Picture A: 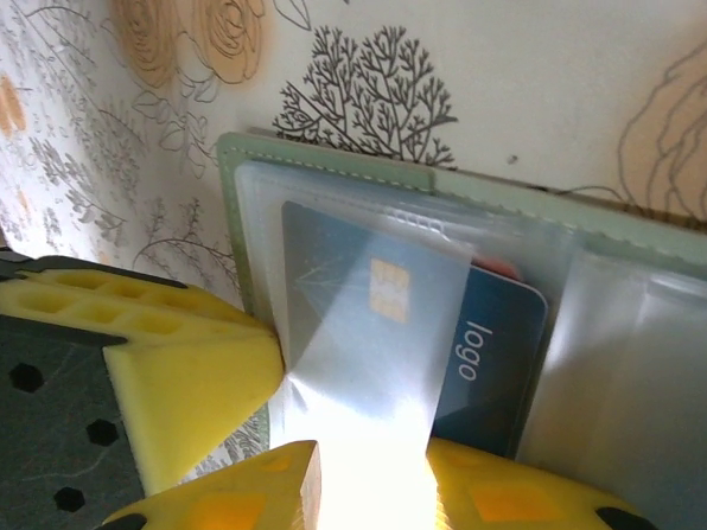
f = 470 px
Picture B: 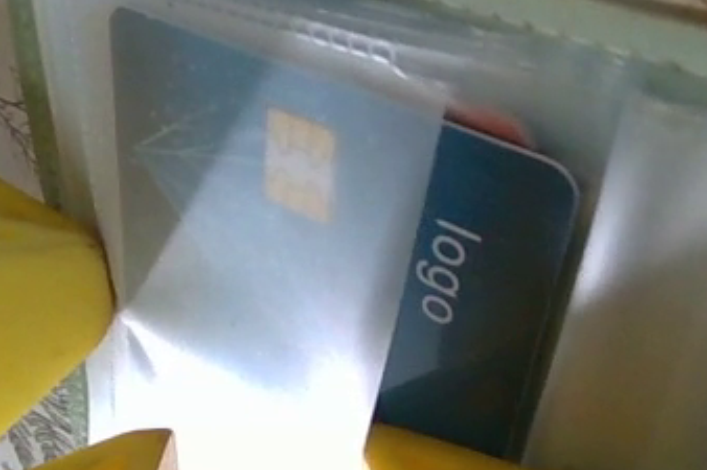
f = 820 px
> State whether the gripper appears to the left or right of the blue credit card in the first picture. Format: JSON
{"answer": "left"}
